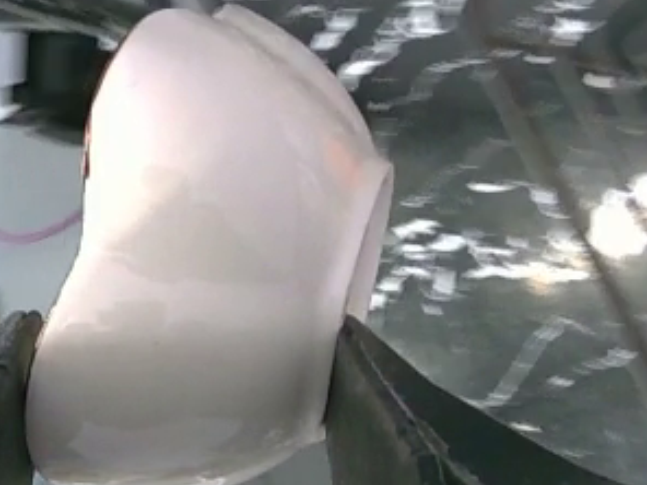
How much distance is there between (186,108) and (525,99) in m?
0.335

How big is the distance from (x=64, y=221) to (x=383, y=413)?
723 millimetres

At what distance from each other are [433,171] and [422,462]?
1.289 ft

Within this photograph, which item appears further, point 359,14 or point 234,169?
point 359,14

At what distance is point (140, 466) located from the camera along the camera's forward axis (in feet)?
0.415

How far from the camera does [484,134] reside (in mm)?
448

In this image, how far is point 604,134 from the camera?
0.402 m

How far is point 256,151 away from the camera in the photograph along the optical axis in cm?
12.5

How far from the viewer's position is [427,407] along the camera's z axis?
0.334ft

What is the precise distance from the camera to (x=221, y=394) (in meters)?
0.125

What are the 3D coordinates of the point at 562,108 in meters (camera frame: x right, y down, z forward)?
(0.110, -0.063, 0.418)

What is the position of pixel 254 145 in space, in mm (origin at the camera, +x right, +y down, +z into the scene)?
(-10, -14, 125)

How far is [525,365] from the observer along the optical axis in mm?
426

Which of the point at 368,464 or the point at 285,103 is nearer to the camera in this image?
the point at 368,464

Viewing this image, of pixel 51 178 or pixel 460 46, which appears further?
pixel 51 178

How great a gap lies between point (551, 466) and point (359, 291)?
0.198 feet

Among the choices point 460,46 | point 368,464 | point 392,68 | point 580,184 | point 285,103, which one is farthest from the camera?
point 392,68

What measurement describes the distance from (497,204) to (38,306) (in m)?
0.523

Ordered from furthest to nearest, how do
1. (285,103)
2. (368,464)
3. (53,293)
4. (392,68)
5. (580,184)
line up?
(53,293) > (392,68) > (580,184) > (285,103) > (368,464)

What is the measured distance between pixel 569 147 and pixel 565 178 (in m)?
0.014

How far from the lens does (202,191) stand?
4.75 inches

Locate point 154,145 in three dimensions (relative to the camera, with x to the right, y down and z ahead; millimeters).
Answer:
(-24, -14, 119)

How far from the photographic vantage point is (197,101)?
0.399 feet
